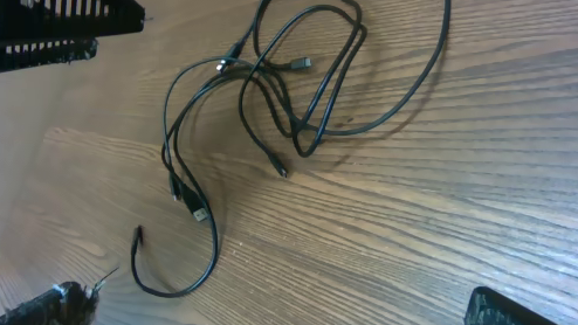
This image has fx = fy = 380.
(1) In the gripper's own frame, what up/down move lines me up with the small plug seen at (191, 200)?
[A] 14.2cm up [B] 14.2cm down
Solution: [B] 14.2cm down
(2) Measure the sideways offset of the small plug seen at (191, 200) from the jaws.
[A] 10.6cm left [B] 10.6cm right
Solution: [A] 10.6cm left
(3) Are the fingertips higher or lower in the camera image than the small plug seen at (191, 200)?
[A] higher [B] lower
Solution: [B] lower
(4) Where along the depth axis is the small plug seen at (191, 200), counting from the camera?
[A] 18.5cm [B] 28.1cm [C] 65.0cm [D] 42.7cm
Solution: [D] 42.7cm
